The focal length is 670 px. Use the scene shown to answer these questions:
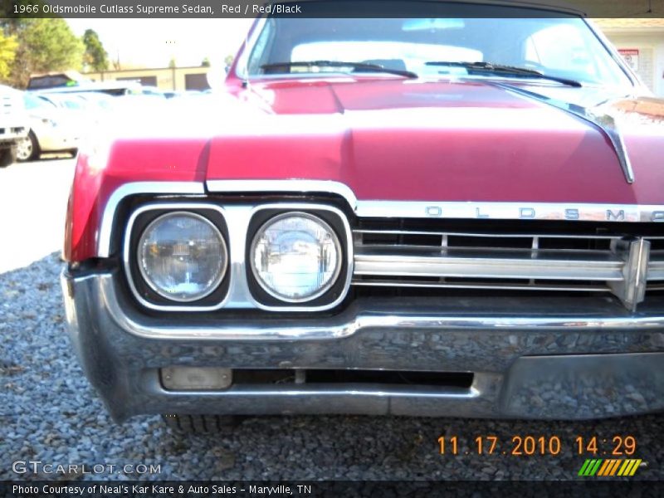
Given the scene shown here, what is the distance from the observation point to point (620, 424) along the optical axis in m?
2.54

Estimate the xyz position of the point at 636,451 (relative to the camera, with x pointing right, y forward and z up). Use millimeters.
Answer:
(1065, 2355, -711)

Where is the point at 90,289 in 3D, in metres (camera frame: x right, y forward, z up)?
(-0.57, 1.59, -0.10)

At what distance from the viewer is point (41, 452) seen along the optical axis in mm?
2420

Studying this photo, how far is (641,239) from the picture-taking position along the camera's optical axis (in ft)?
5.29

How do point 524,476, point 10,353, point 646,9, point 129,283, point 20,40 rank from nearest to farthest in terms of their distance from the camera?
point 129,283 → point 524,476 → point 10,353 → point 646,9 → point 20,40

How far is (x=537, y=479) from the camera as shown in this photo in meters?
2.21

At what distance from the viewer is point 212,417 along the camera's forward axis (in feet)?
7.20

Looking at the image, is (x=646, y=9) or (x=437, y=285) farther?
(x=646, y=9)

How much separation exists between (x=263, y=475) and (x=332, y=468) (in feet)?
0.76

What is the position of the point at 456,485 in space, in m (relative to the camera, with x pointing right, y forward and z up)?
(0.40, 2.16, -0.76)

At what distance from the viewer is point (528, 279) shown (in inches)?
66.7

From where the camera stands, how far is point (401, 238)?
1.66 meters

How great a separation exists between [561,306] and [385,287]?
0.44 metres

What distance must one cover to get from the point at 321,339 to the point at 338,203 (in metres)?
0.32

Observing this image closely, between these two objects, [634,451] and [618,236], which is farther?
[634,451]

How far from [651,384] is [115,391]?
135cm

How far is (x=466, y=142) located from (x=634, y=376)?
727 millimetres

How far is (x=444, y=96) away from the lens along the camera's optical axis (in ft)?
7.00

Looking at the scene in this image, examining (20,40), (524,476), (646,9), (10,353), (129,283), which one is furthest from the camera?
(20,40)

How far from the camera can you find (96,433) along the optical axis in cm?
257

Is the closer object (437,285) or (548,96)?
(437,285)

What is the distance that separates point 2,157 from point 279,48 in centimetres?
1085
